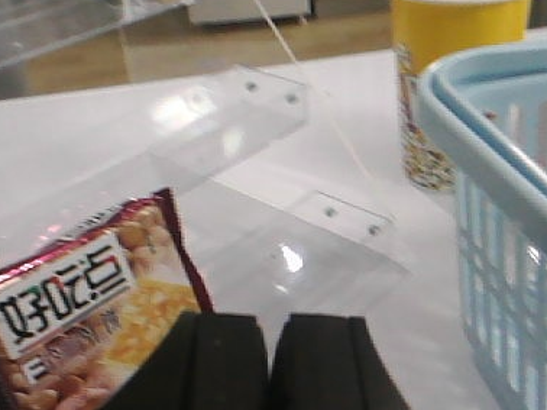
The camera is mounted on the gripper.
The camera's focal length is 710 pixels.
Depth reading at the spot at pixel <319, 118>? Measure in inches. 31.8 in.
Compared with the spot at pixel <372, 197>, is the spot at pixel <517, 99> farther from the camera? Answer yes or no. No.
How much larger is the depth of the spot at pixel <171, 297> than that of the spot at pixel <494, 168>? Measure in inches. 4.6 in.
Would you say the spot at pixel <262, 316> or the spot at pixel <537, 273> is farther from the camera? The spot at pixel <262, 316>.
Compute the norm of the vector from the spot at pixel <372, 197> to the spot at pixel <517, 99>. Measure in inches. 9.4 in.
